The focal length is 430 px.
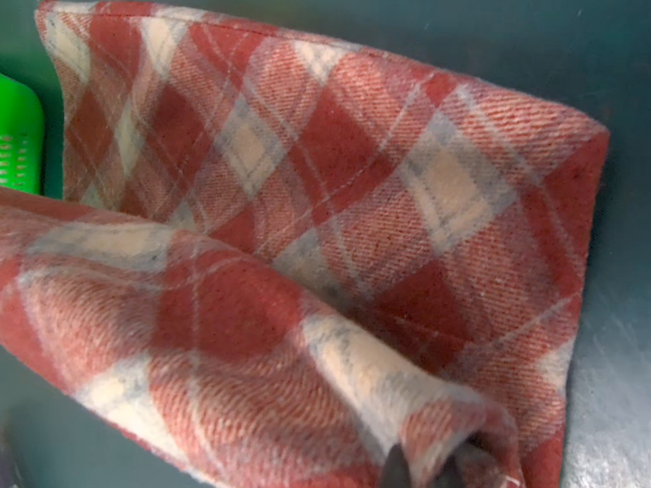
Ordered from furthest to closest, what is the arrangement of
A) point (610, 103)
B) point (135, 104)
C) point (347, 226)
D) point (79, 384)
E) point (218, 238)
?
point (135, 104), point (218, 238), point (347, 226), point (79, 384), point (610, 103)

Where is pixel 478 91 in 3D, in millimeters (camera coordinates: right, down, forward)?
(57, -52, 151)

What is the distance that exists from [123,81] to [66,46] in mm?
73

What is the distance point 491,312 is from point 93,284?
0.501 ft

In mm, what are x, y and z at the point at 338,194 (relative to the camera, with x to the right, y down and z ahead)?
(8, -22, 207)

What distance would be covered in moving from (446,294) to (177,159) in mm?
196

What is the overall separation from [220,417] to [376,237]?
0.09 m

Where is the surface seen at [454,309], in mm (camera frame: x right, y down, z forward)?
(54, 25, 172)

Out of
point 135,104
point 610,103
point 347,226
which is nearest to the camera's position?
point 610,103

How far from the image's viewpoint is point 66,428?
47.8cm

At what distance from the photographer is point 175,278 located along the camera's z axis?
0.18m

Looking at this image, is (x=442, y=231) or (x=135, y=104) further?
(x=135, y=104)

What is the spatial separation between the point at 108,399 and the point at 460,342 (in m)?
0.12

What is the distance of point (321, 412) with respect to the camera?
127 millimetres

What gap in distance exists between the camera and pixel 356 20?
0.21 meters

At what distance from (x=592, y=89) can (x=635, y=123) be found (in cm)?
2.0

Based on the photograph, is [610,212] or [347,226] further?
[347,226]

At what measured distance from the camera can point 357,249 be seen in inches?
7.88

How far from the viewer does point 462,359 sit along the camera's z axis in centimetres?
17.4

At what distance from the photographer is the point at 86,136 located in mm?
382

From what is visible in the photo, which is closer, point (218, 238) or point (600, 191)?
point (600, 191)

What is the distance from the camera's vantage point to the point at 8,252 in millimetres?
200

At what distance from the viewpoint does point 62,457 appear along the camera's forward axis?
0.49m
